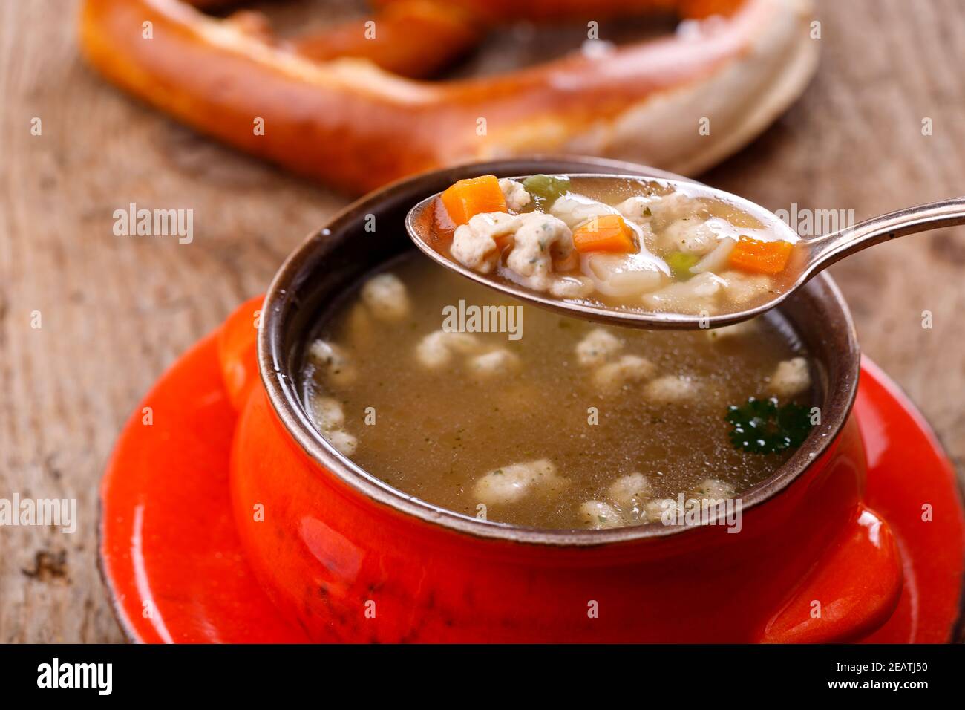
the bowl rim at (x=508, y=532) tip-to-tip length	0.11 m
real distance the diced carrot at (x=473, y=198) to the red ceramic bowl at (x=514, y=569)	0.08 m
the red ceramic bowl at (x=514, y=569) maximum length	0.13 m
